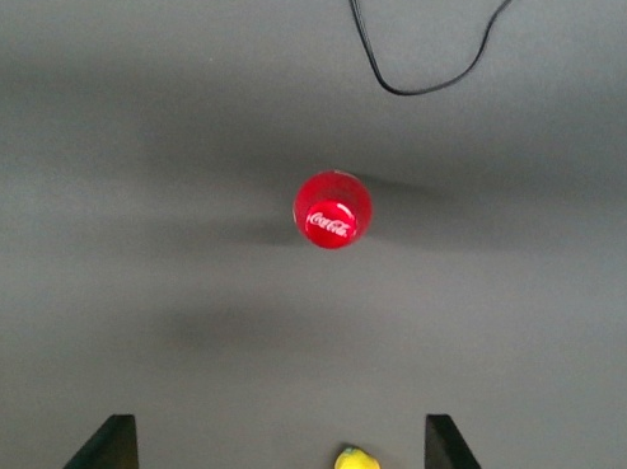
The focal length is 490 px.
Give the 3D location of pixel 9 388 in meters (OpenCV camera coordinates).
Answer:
(-0.298, 0.151, 0.465)

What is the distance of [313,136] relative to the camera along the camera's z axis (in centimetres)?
42.3

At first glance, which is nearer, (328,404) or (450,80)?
(450,80)

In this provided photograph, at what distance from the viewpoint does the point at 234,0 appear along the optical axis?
0.41m

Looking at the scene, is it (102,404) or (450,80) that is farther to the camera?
(102,404)

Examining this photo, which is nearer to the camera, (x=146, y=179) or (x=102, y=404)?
(x=146, y=179)

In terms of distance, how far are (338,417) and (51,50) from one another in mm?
416

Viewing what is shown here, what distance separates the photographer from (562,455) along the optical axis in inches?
17.84

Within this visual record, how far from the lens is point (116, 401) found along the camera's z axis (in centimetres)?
46.3

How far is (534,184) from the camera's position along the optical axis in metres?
0.42

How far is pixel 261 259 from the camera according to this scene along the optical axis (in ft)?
1.44

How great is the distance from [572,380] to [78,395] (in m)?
0.47

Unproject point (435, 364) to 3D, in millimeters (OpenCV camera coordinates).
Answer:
(112, 119, 446)

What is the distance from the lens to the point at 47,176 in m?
0.44

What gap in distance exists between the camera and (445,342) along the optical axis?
44.3 centimetres

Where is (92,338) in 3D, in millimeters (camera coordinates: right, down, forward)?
(-209, 99, 455)

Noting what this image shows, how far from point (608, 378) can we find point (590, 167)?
0.632 ft

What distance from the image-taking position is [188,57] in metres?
0.42

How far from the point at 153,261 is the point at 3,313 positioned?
15.8 centimetres

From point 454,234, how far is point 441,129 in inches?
3.58

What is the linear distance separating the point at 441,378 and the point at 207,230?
253 millimetres
